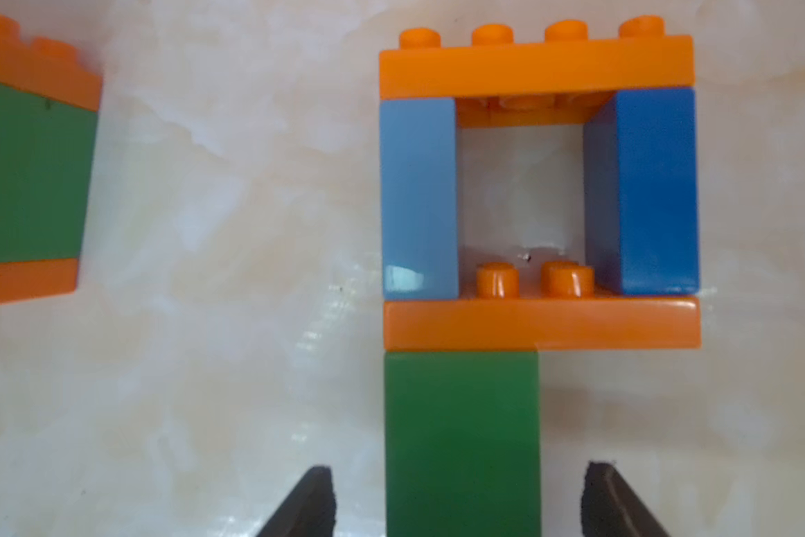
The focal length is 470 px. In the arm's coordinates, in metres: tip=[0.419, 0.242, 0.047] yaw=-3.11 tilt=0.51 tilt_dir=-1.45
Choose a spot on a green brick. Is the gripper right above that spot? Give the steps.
Green brick: pixel (462, 401)
Going straight down, the gripper lands at: (457, 495)
Offset right in the image ≈ 0.001 m
Offset up in the image ≈ 0.018 m
Image right, in the arm's axes = (cos(yaw), sin(yaw)) = (cos(-3.11), sin(-3.11)) = (-1.000, -0.032)
Image up, in the arm's axes = (-sin(yaw), cos(yaw)) = (0.032, -1.000)
Move = offset right × image right + offset up × image up = 0.001 × (-1.000, -0.032) + 0.018 × (0.032, -1.000) = (0.000, -0.018) m
Target = tip + move = (0.419, 0.242) + (0.000, -0.018) = (0.419, 0.224) m
Distance to move = √(0.000² + (-0.018)²) = 0.018 m
Lined up (within 0.02 m)? 0.018 < 0.02, so yes
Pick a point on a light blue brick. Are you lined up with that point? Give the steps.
Light blue brick: pixel (420, 224)
Going straight down, the gripper lands at: (457, 495)
Offset right in the image ≈ -0.008 m
Offset up in the image ≈ 0.051 m
Image right, in the arm's axes = (cos(yaw), sin(yaw)) = (cos(-3.11), sin(-3.11)) = (-1.000, -0.032)
Image up, in the arm's axes = (-sin(yaw), cos(yaw)) = (0.032, -1.000)
Move = offset right × image right + offset up × image up = -0.008 × (-1.000, -0.032) + 0.051 × (0.032, -1.000) = (0.010, -0.051) m
Target = tip + move = (0.419, 0.242) + (0.010, -0.051) = (0.429, 0.191) m
Distance to move = √(0.010² + (-0.051)²) = 0.052 m
Lined up (within 0.02 m)? 0.052 ≥ 0.02, so no
